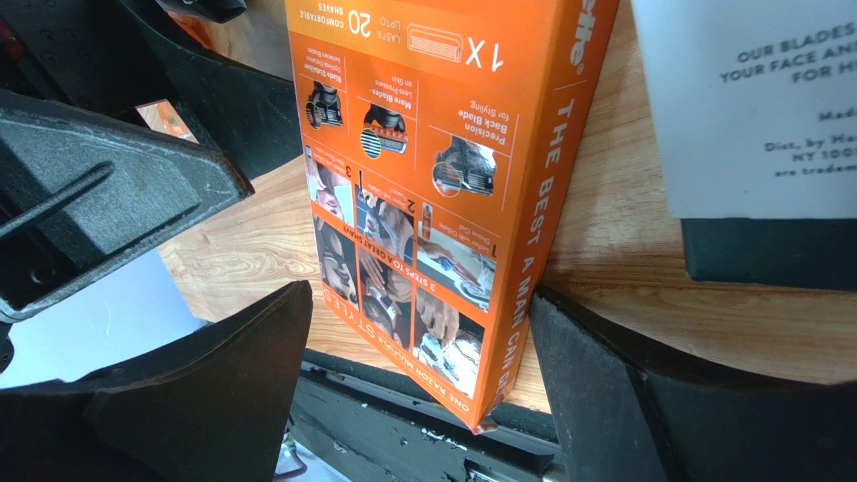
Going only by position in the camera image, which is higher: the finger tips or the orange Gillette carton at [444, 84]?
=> The orange Gillette carton at [444, 84]
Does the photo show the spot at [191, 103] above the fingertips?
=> Yes
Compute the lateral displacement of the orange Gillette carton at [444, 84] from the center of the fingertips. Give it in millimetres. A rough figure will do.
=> Right 6mm
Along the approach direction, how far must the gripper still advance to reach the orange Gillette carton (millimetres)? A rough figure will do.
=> 17mm
